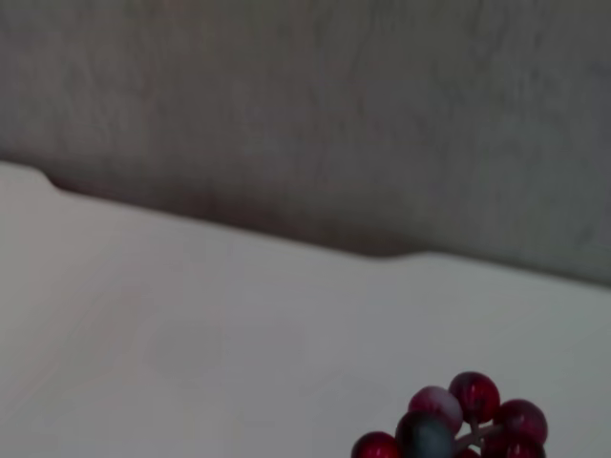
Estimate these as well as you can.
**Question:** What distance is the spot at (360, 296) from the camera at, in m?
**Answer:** The spot at (360, 296) sits about 0.481 metres away.

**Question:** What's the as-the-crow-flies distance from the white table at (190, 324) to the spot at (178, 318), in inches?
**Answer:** Looks like 0.5 inches.

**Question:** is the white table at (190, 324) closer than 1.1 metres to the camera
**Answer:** yes

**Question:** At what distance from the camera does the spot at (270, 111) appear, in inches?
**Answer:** Maybe 19.1 inches.

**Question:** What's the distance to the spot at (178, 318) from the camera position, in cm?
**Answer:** Depth: 45.1 centimetres.

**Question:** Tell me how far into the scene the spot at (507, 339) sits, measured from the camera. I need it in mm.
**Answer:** Roughly 459 millimetres.

